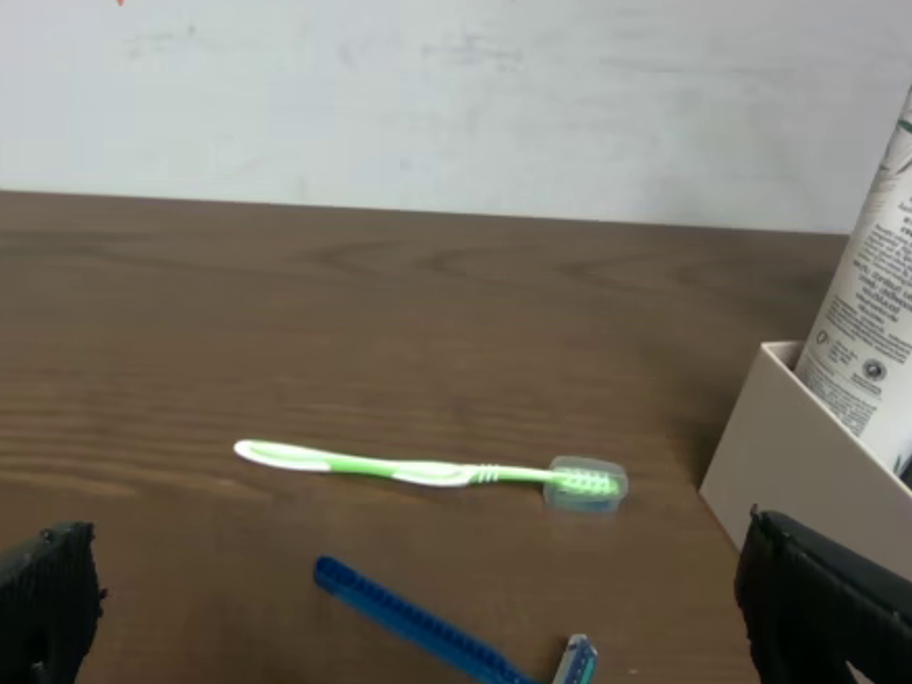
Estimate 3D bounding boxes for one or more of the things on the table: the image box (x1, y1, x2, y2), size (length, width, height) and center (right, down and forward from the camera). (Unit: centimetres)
green white toothbrush: [234, 439, 628, 510], [19.0, 1.4, 2.2], [-1.6, 6.2, 33.1] cm

